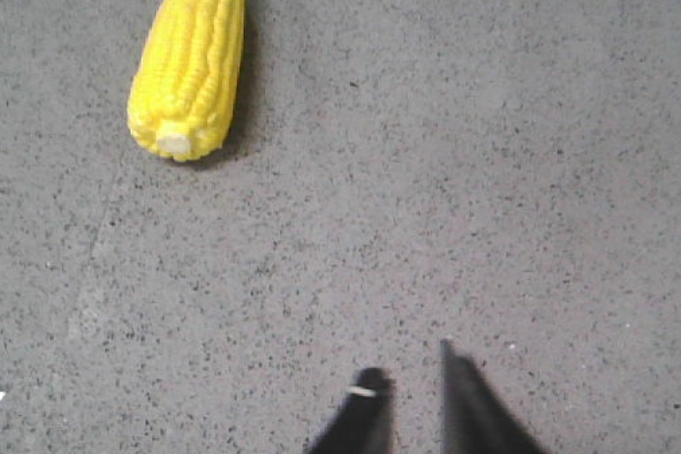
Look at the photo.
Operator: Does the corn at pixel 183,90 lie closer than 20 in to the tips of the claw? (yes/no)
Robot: Yes.
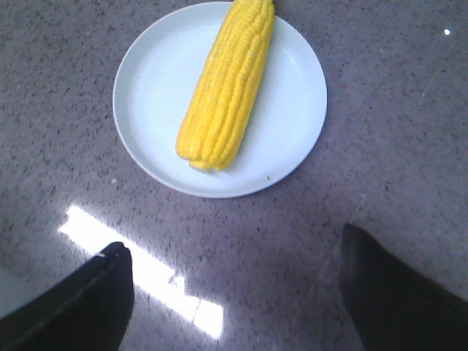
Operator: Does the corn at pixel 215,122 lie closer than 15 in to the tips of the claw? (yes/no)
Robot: Yes.
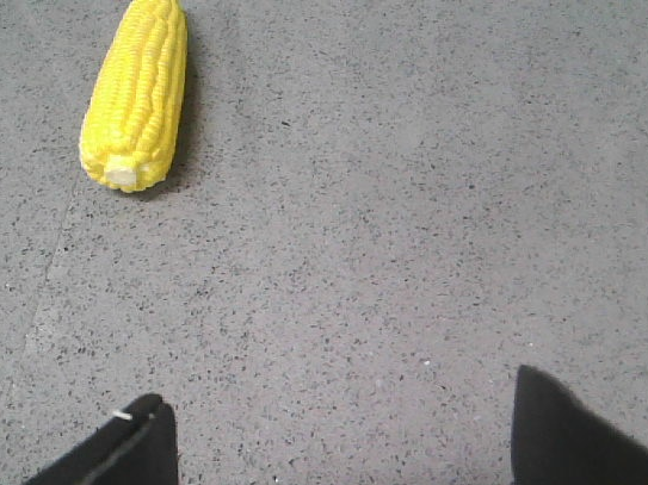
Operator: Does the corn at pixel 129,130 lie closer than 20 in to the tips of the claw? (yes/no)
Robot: Yes.
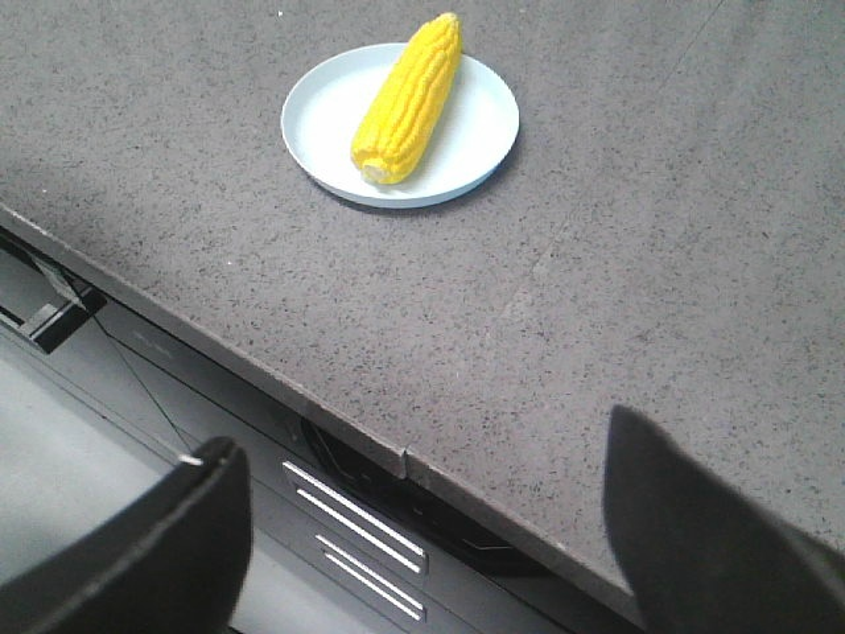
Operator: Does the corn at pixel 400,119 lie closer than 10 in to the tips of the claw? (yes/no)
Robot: No.
